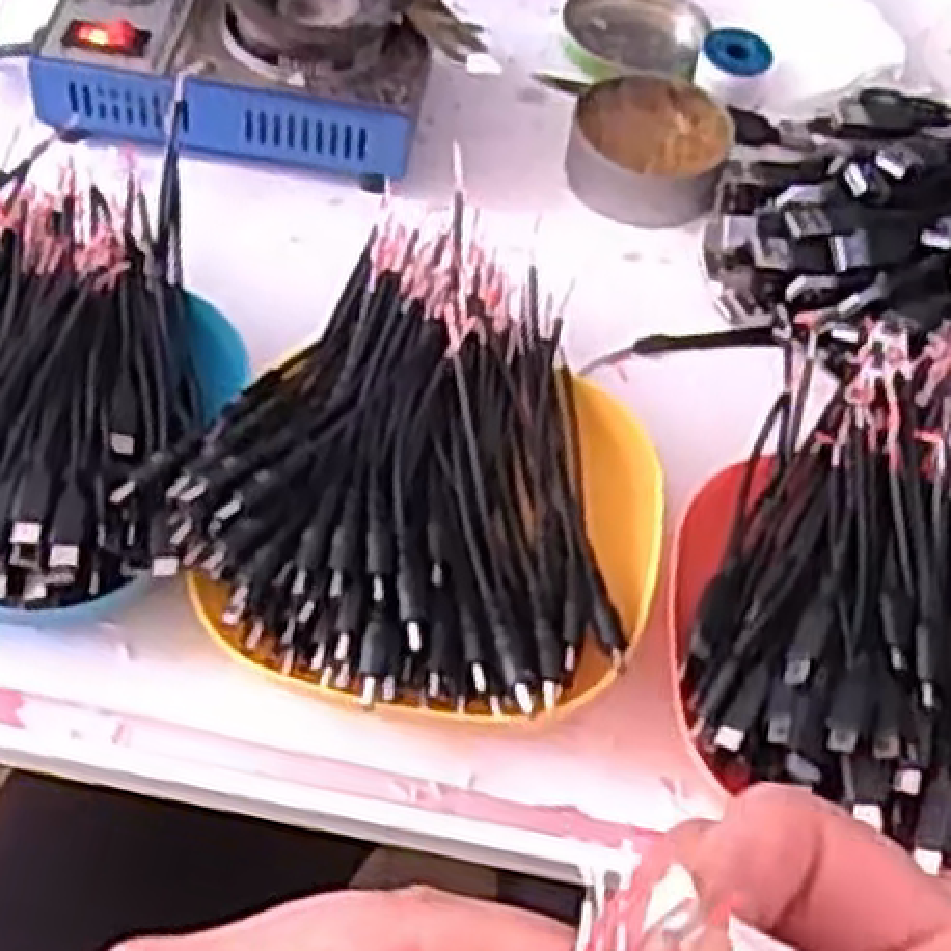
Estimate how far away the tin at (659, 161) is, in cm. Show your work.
Edge pixels: (565, 151), (732, 151)
Actual size ≈ 6.7 cm
Size in the image = 732 − 565 = 167 px
Focal length ≈ 1510 px
Depth = focal length × actual size / size in the image = 1510 × 6.7 / 167 = 60.6 cm
